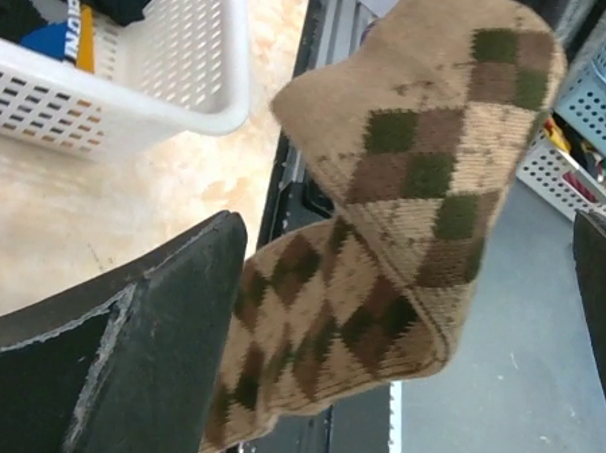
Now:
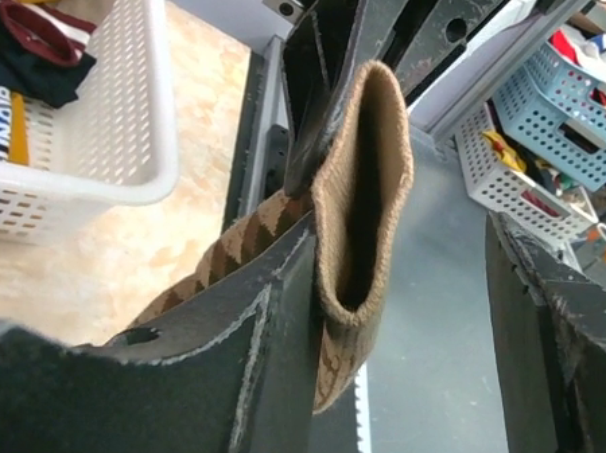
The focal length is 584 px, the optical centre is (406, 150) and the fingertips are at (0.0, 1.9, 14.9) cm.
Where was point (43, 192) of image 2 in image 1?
[116, 108]
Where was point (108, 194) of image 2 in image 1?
[179, 118]
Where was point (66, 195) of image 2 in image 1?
[139, 114]
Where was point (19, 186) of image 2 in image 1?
[94, 97]
